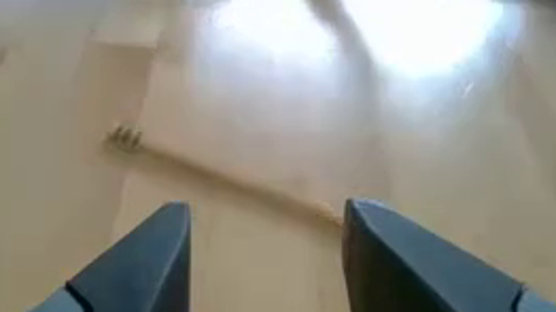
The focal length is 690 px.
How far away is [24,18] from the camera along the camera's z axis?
1.507ft

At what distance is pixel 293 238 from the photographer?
34.5cm

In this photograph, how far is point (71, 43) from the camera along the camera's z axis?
1.451 ft

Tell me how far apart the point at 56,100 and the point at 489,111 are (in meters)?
0.27

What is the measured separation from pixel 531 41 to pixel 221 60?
0.25m

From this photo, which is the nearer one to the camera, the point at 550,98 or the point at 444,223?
the point at 444,223

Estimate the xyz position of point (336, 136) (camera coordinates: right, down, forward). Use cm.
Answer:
(3.3, -1.2, 41.4)

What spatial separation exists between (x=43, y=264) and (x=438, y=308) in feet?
0.85

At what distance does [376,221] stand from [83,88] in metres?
0.34

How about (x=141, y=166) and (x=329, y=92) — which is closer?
(x=141, y=166)

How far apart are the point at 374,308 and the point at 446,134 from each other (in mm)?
353

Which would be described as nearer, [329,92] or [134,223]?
[134,223]

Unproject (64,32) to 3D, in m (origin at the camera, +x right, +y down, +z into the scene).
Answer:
(-0.146, -0.084, 0.453)

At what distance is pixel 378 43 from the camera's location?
511 mm

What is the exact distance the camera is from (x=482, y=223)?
0.38 m

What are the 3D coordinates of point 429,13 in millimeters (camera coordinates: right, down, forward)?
(119, -114, 563)

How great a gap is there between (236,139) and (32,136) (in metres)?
0.11

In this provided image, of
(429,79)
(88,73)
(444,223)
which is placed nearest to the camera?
(444,223)

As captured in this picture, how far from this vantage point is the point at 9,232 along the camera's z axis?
311 mm

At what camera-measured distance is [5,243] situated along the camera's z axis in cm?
30.7

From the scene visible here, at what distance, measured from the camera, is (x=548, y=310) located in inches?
2.91

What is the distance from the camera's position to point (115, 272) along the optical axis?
7.7 centimetres

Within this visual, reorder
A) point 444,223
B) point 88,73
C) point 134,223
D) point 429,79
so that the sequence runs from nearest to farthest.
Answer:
point 134,223, point 444,223, point 88,73, point 429,79
